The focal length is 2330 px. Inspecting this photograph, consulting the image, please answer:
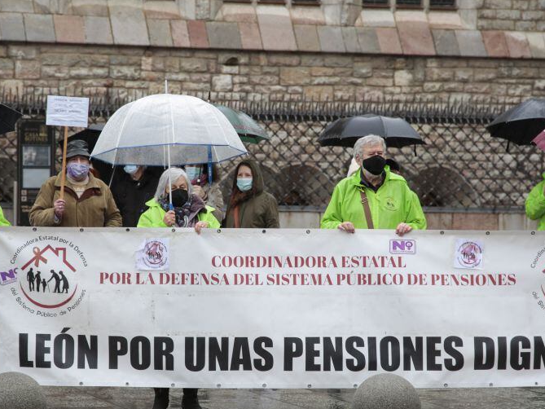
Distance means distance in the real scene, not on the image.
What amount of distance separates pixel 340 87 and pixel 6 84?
6.13 m

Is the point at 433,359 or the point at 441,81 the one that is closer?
the point at 433,359

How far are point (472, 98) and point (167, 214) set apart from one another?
1045 inches

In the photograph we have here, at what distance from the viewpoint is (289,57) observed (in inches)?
1640

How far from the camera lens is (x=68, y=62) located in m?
40.3

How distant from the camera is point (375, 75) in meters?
42.1

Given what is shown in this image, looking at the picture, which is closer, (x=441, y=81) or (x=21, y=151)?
(x=21, y=151)

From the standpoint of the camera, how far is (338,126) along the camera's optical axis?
26.0m

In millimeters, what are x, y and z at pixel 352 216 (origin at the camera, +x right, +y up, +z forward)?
(597, -88, 17447)

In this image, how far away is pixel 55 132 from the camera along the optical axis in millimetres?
33434

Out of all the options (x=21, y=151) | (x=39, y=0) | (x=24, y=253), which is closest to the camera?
(x=24, y=253)

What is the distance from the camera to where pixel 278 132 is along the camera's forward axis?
37874 mm

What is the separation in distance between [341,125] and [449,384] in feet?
33.4

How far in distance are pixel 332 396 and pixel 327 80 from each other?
2359 cm

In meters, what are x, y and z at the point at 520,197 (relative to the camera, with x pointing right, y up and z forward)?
(4.12, 0.11, 38.69)

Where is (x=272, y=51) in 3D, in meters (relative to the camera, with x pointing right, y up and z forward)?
(0.00, 2.71, 41.39)

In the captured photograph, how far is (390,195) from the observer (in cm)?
1731

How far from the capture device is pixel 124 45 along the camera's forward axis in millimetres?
40415

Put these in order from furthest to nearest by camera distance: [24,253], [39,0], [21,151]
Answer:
[39,0] > [21,151] > [24,253]

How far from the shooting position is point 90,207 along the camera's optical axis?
18.8 metres

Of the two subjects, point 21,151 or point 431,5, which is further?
point 431,5

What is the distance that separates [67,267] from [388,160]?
528 cm

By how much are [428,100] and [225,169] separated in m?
4.68
